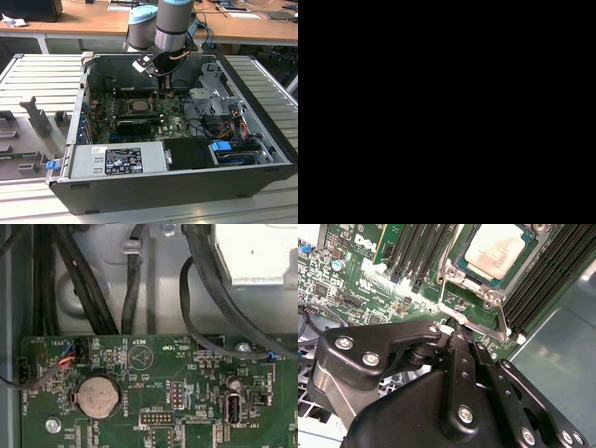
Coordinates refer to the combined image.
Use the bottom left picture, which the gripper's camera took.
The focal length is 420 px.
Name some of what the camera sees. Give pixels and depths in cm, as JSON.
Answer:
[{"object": "green motherboard", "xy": [210, 423], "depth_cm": 20.1}]

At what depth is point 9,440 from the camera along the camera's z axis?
0.205 m

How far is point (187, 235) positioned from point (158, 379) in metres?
0.086

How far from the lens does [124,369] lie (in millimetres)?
207

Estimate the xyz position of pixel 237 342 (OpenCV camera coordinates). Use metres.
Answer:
(0.044, 0.003, 0.201)

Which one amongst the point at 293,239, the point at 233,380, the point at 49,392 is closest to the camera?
the point at 293,239

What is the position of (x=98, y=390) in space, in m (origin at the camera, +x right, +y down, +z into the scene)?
(-0.024, 0.026, 0.202)

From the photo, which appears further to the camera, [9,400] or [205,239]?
[9,400]

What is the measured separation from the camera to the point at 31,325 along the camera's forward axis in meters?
0.224

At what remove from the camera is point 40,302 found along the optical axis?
228 mm

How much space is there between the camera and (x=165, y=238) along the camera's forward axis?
0.731 feet

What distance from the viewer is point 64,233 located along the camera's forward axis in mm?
219

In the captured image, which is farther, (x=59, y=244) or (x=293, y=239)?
(x=59, y=244)

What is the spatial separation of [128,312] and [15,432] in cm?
8.2

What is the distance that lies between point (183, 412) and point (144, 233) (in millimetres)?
95

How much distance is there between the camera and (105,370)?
20.9cm

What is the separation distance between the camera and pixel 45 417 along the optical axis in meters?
0.211

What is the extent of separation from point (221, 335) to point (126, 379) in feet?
0.169
